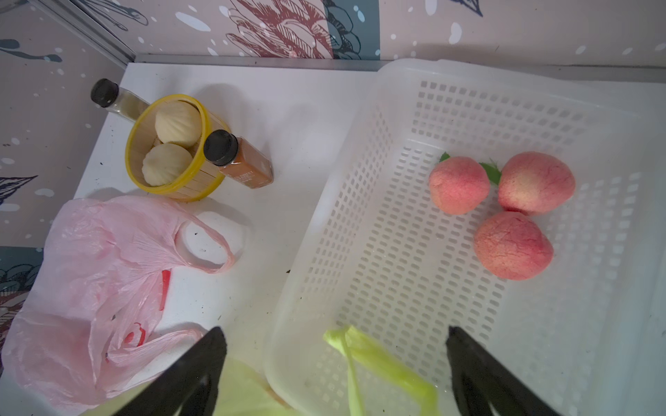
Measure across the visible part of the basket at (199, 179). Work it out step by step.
Real span ≈ 16.0 cm
Opposite edges: (165, 195), (193, 98)
Apparent span = √((193 - 165)² + (195 - 98)²) = 101 px
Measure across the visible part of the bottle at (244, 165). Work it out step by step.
Real span ≈ 10.7 cm
Opposite edges: (208, 135), (267, 184)
Apparent span = √((267 - 208)² + (184 - 135)²) = 77 px
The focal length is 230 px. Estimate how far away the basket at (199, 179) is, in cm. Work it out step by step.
Distance from the camera = focal length × real span / apparent span = 230 × 16.0 / 101 = 36.4 cm
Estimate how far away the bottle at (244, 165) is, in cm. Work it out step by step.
Distance from the camera = focal length × real span / apparent span = 230 × 10.7 / 77 = 32.0 cm
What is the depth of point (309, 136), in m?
0.39
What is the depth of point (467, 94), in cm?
25.2
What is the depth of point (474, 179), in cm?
24.8
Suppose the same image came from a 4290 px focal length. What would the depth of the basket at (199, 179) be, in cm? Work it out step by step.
Distance from the camera = focal length × real span / apparent span = 4290 × 16.0 / 101 = 679.6 cm
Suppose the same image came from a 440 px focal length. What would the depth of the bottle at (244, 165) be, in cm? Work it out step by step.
Distance from the camera = focal length × real span / apparent span = 440 × 10.7 / 77 = 61.1 cm
